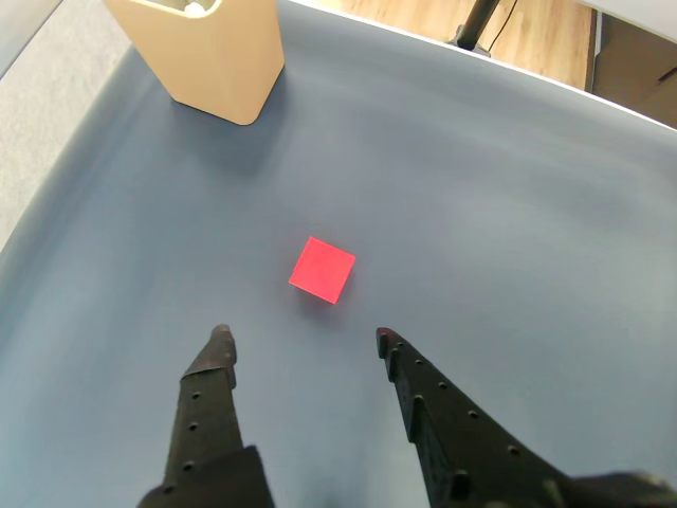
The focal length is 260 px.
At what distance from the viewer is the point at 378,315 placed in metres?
0.23

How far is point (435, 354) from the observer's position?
0.23m

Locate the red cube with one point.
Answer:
(323,270)
